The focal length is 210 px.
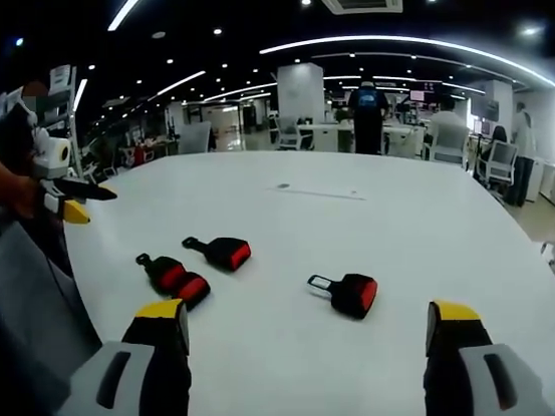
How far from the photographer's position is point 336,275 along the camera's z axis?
29.3cm

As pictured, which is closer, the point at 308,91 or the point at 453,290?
the point at 453,290

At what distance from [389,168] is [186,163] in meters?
1.178

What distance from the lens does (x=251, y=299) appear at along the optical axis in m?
0.270

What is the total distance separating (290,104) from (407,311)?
526.4 centimetres

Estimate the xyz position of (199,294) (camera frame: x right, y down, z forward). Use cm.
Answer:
(-10.9, 11.6, 26.0)

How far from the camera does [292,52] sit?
423.7 cm

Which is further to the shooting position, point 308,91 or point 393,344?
point 308,91

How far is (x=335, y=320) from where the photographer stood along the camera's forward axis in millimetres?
222

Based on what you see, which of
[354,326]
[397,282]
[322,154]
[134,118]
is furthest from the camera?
[134,118]

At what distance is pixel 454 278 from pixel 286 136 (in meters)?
3.323

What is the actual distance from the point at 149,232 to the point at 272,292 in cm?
38.5

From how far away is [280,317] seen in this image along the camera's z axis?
0.777 feet

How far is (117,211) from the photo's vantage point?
2.131 feet

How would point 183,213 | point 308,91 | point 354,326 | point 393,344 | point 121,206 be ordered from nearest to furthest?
point 393,344 → point 354,326 → point 183,213 → point 121,206 → point 308,91

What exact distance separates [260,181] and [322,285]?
51.7cm

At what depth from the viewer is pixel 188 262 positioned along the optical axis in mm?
355

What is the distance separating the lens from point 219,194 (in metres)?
0.660

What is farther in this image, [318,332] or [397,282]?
[397,282]

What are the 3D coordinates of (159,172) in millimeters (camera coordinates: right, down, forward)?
(-745, -219, 1173)

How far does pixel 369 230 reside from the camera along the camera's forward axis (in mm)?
390

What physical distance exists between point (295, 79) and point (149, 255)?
516.6 centimetres

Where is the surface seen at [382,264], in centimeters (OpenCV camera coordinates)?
(16.5, 8.9, 29.8)
